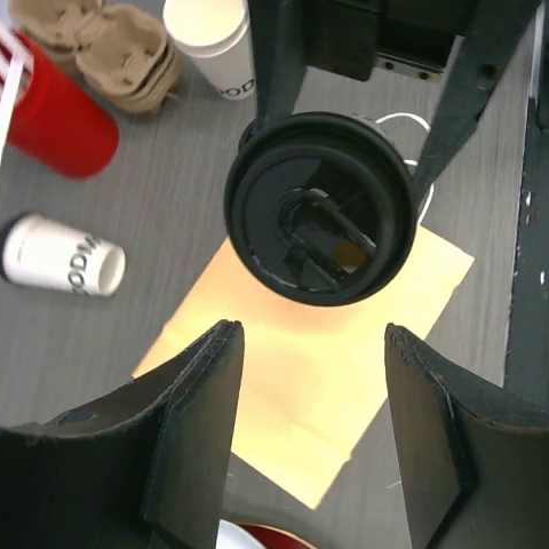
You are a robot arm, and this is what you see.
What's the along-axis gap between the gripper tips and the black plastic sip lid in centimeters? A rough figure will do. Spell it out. six centimetres
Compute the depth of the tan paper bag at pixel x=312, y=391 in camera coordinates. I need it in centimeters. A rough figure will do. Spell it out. forty centimetres
